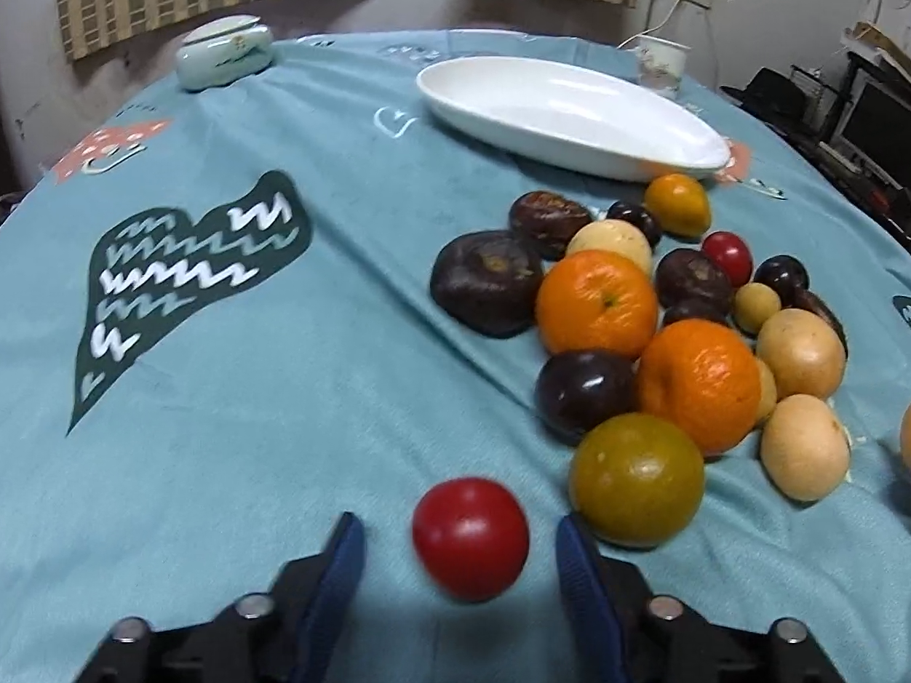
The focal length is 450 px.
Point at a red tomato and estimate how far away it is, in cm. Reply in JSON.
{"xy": [471, 538], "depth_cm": 10.1}
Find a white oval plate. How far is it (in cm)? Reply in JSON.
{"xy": [569, 116], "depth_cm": 31.8}
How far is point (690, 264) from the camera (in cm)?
18.0
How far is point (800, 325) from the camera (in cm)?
14.7
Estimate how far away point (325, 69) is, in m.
0.384
